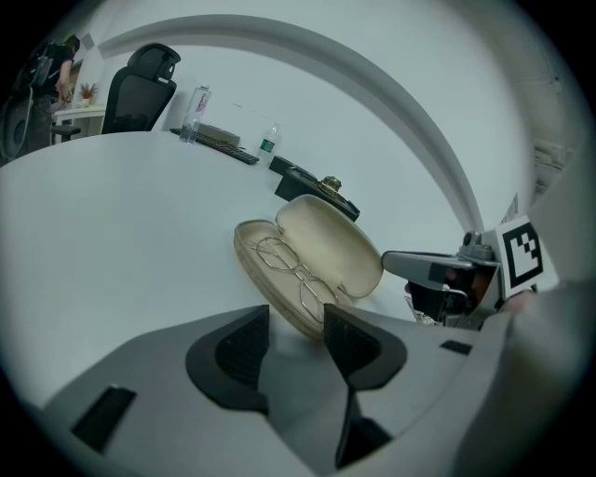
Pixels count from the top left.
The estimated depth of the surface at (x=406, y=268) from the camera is 12.0 cm.
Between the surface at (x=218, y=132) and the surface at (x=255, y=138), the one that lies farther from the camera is the surface at (x=255, y=138).
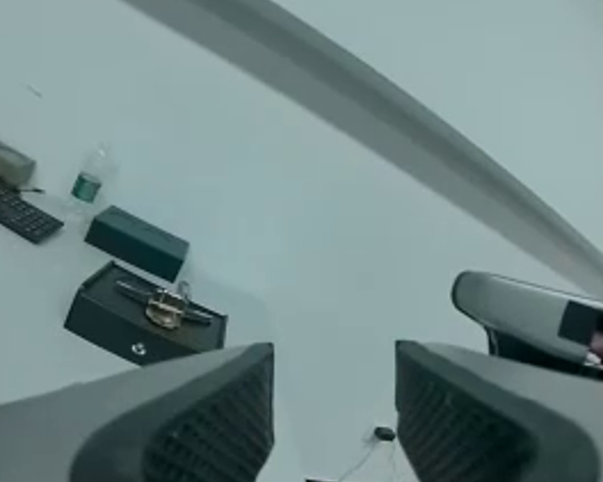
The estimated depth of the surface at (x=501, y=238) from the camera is 118.2 cm.
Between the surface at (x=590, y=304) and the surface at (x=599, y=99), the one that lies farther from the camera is the surface at (x=599, y=99).
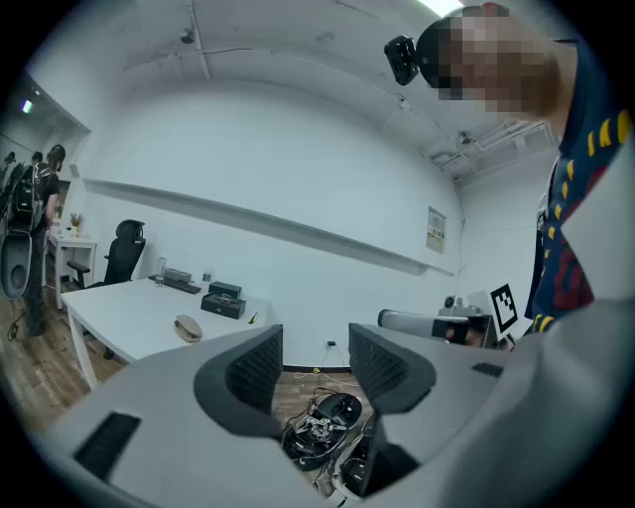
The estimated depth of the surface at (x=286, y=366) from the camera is 127.3 cm.
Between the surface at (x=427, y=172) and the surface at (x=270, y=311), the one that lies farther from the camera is the surface at (x=427, y=172).
